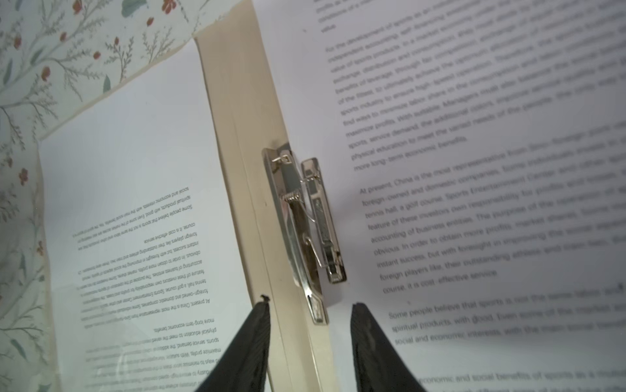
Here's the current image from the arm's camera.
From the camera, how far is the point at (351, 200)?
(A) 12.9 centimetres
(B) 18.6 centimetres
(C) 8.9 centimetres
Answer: A
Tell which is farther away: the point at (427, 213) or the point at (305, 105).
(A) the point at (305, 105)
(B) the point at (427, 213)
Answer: A
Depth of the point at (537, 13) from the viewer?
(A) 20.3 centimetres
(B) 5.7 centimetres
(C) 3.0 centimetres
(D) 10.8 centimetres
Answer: D
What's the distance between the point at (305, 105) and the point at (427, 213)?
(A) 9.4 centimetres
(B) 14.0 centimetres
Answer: A
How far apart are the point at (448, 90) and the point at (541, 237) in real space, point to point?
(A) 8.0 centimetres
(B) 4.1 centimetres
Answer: A
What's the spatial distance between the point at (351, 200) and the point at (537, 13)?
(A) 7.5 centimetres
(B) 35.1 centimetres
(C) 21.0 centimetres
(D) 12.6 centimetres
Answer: D
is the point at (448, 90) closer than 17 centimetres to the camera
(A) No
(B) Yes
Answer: B
